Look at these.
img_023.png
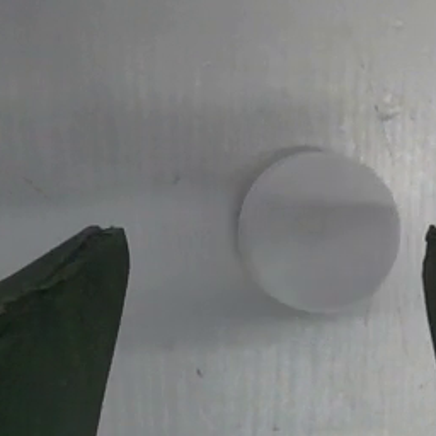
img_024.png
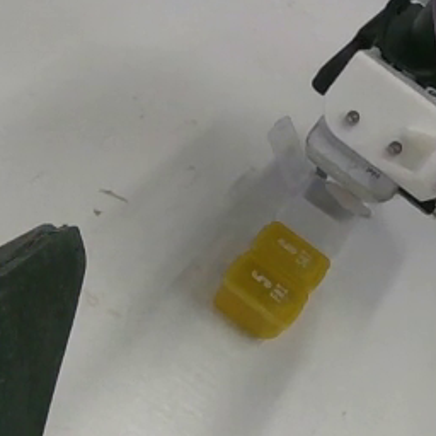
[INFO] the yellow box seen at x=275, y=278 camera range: 13 inches
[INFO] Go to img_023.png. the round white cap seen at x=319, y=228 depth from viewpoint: 7 inches
